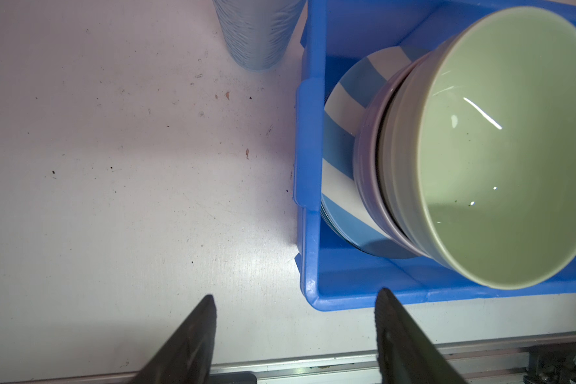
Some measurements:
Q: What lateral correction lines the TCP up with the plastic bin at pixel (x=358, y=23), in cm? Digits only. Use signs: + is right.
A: 7.1
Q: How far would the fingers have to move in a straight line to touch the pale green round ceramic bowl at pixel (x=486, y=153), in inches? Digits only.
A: 8.1
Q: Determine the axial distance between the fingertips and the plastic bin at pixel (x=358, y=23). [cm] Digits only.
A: 17.7
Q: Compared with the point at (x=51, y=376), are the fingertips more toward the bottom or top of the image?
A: top
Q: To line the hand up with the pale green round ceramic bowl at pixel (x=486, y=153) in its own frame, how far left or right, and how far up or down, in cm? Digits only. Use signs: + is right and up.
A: [17.1, 2.8]
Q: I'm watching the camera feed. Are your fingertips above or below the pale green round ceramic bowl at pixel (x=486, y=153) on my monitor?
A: below
